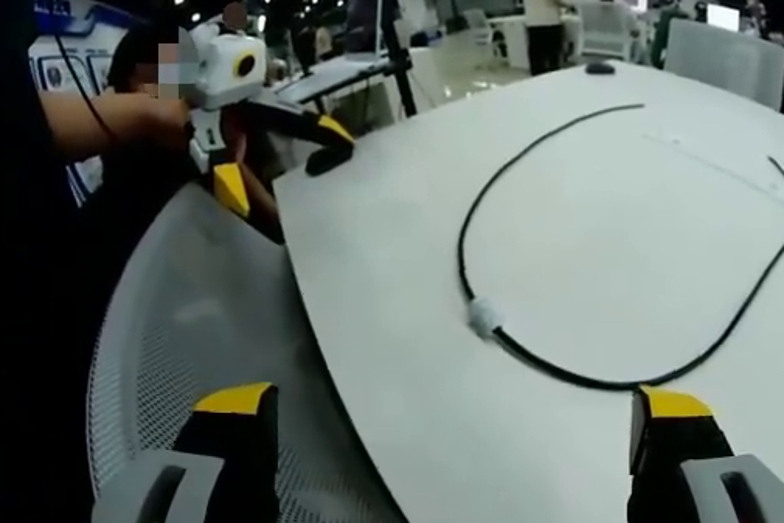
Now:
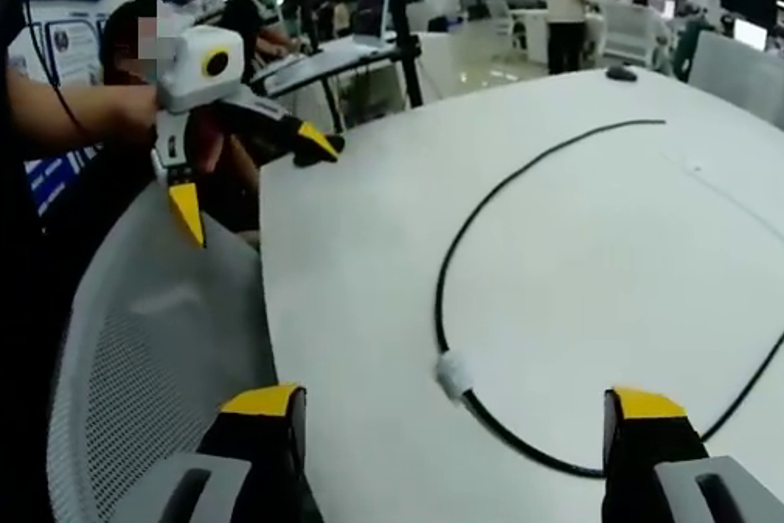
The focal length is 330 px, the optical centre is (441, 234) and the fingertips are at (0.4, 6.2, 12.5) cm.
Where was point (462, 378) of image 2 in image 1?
[492, 316]
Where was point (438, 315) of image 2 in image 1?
[462, 274]
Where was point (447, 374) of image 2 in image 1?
[478, 315]
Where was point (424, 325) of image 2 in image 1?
[449, 284]
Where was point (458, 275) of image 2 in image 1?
[474, 245]
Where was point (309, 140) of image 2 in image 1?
[330, 130]
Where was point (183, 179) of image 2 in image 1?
[226, 161]
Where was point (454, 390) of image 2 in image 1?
[484, 329]
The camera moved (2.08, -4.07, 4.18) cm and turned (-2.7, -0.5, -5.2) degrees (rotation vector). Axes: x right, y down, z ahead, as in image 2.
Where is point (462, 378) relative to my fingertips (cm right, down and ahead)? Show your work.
In image 1: (492, 316)
Lens distortion: too large to triangulate
Depth by eye ≈ 20.7 cm
Right of the camera ≈ 1.4 cm
Down from the camera ≈ 9.7 cm
Offset = (right, down, depth) − fingertips = (1.4, 9.7, 20.7) − (0.4, 6.2, 12.5) = (1.0, 3.5, 8.2) cm
Is that point where the fingertips would close? no
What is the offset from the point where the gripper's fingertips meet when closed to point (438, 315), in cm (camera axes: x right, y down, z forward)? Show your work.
In image 1: (462, 274)
Lens distortion: small
With the camera's turn undone = (462, 274) rotated by (2.7, 0.5, 5.2) degrees = (462, 260)
Shift in y = 260 − 315 = -55 px
Pixels from centre = 260 − 234 = 26 px
Depth = (focal length × move down − pixels from centre × move ahead) / shift = (330 × (-4.07) − 26 × 4.18) / (-55) = (-1343.1 − 108.68) / (-55) = -1451.78 / (-55) = 26.4 cm
Right of the camera ≈ -0.2 cm
Down from the camera ≈ 6.7 cm
Offset = (right, down, depth) − fingertips = (-0.2, 6.7, 26.4) − (0.4, 6.2, 12.5) = (-0.6, 0.5, 13.9) cm
Is that point where the fingertips would close? no
